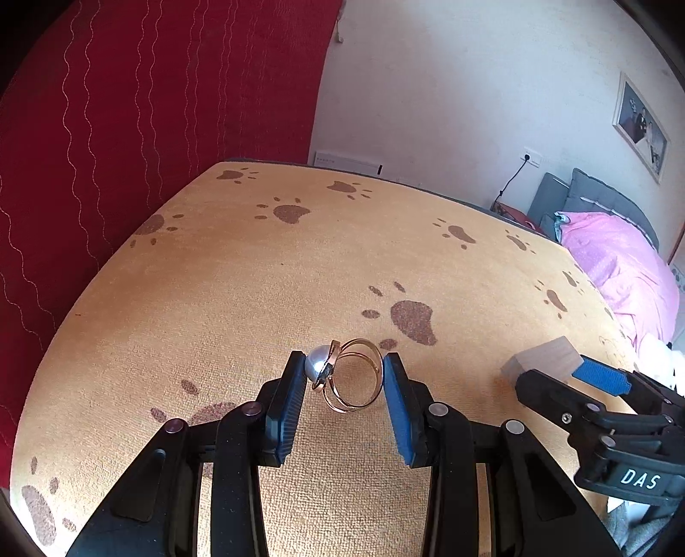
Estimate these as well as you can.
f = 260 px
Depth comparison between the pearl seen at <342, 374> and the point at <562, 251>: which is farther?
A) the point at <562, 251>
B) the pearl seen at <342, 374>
A
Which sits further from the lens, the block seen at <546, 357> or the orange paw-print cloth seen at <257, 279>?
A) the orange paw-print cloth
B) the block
A
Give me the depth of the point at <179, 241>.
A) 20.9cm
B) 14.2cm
A
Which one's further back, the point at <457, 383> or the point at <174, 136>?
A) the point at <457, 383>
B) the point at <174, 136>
B
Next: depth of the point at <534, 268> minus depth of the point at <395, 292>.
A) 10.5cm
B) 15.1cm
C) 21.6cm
A
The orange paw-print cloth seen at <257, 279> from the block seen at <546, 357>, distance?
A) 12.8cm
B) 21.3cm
B
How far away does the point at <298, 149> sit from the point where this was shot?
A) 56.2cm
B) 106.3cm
B
